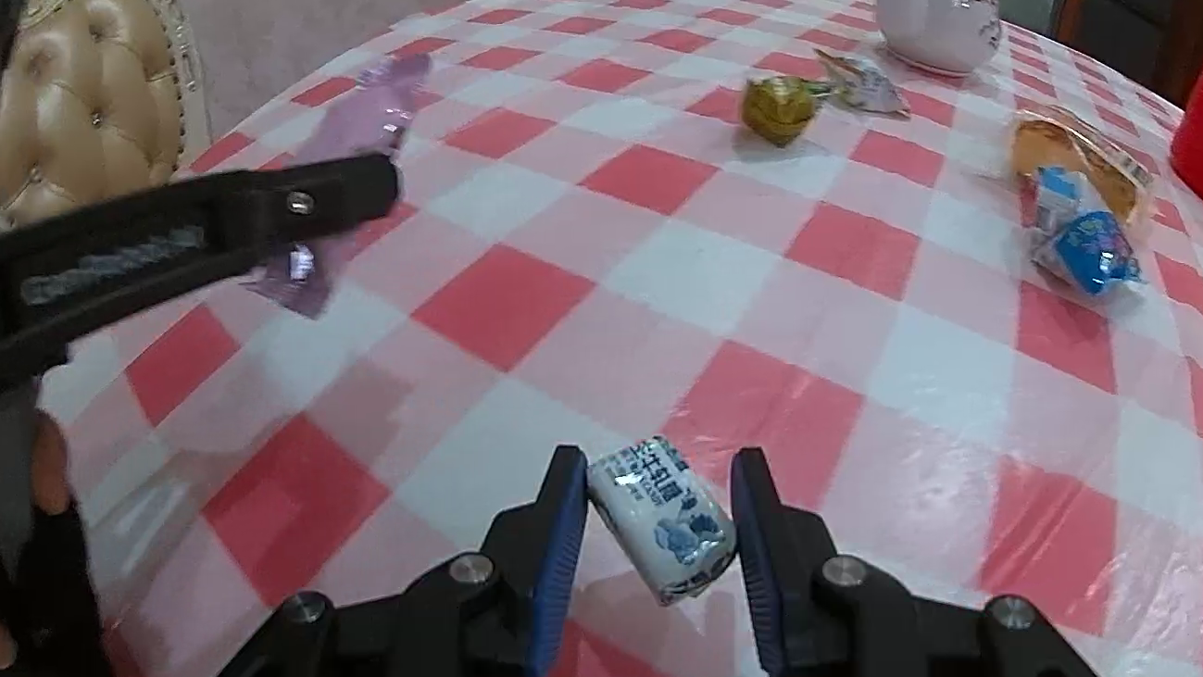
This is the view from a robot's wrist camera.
Operator: If the blue packet located at <1083, 239> drifted to the left in the image, would it gain clearance from the small white-and-blue milk candy located at <664, 532>?
Robot: No.
Operator: If the small white-and-blue milk candy located at <664, 532> is ranked as more distant from the camera than the blue packet located at <1083, 239>, is that ranking correct or wrong?
Robot: Wrong.
Operator: If a reach ended at the blue packet located at <1083, 239> instead of the small white-and-blue milk candy located at <664, 532>, which way must the arm go to fix it, right or left?
Robot: Left.
